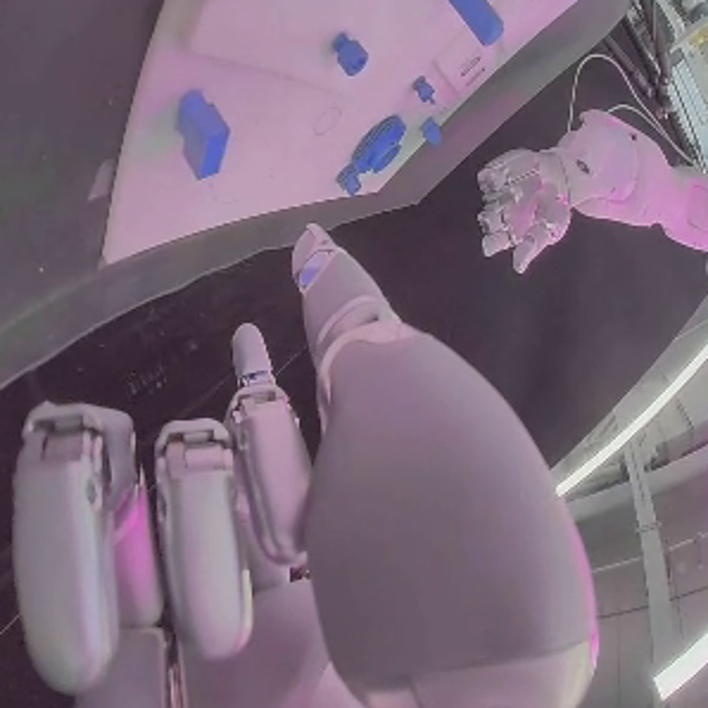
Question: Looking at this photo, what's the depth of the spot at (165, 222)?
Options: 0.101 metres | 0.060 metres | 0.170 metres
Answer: 0.170 metres

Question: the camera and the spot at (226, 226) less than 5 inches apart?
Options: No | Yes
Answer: No

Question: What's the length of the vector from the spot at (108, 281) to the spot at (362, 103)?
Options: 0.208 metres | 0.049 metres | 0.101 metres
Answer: 0.208 metres

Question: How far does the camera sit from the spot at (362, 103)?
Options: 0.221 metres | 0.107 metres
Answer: 0.221 metres

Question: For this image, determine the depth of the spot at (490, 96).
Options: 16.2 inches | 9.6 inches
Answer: 16.2 inches

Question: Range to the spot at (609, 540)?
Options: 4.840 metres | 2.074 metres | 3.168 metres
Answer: 2.074 metres

